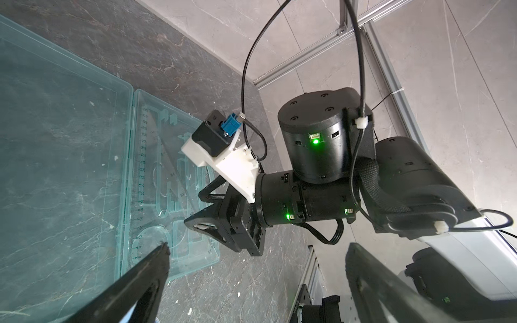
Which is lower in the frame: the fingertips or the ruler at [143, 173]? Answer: the fingertips
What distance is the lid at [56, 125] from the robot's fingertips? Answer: around 244 mm
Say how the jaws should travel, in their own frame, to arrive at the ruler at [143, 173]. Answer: left 159 mm; down 47 mm; forward 151 mm
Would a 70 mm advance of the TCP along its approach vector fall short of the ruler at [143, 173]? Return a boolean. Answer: true
